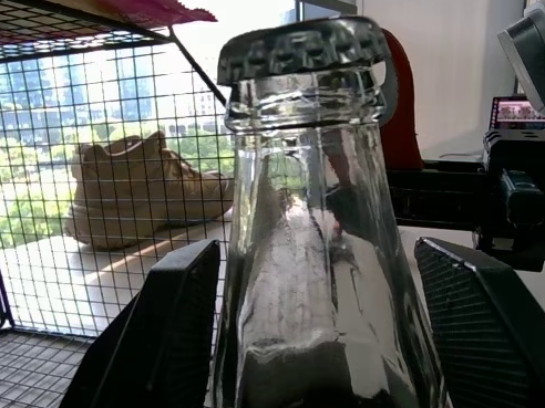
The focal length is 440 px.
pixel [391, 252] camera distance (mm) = 80
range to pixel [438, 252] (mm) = 91
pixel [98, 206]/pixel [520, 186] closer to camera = pixel [520, 186]
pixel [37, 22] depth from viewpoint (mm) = 195
